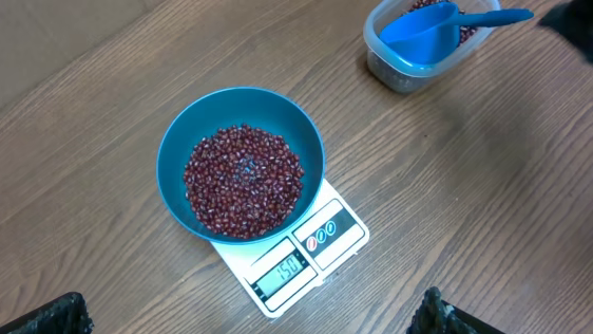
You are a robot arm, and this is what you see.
> Using the camera on my hand, how far up or down is the blue scoop at x=420, y=36 from where I point (mm)?
up by 59 mm
> By how much should the gripper move forward to bring its tips level with the blue scoop at x=420, y=36 (mm)?
370 mm
> Relative to my fingertips, how far to the side is the blue bowl at x=232, y=106 (mm)?
left by 27 mm
> how far is the hand from the scale at x=282, y=265 at the finger tips
Measure in mm.
298 mm
> Lateral offset direction of the blue scoop at x=420, y=36 relative to the TCP: left or right?
right
